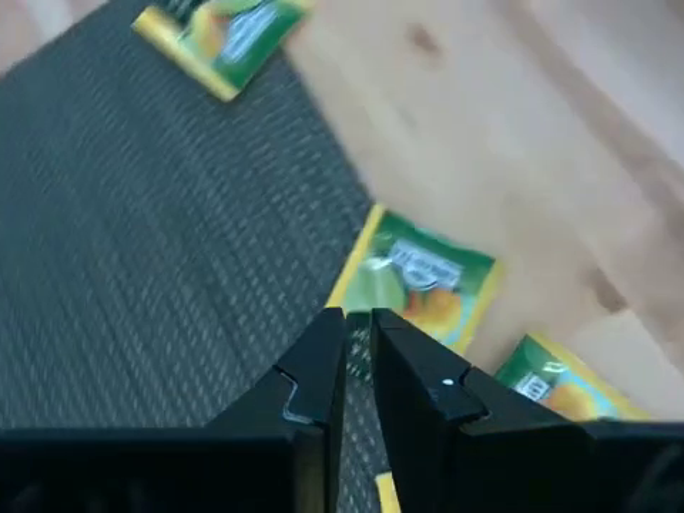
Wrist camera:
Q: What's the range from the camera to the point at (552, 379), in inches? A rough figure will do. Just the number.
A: 8
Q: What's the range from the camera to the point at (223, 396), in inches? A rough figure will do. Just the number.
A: 9
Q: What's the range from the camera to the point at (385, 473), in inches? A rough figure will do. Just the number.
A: 8
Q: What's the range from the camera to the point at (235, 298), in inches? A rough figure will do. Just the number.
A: 9
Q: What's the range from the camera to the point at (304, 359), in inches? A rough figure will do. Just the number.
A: 3
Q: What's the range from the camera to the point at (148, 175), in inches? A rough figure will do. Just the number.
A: 10
